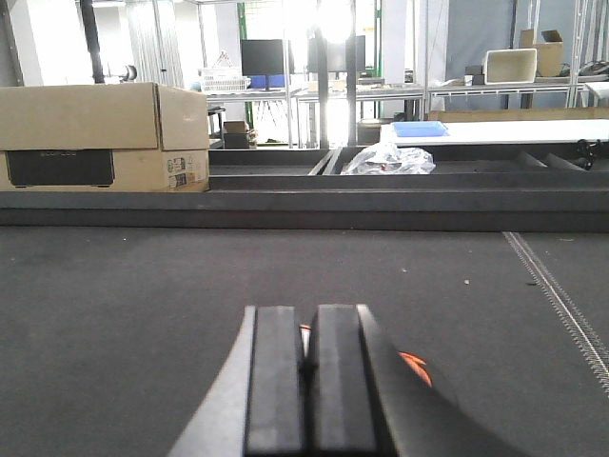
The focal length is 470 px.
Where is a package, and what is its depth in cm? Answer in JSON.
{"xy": [382, 157], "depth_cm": 163.9}
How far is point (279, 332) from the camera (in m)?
0.101
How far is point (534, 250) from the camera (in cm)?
79.0
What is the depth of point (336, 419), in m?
0.081
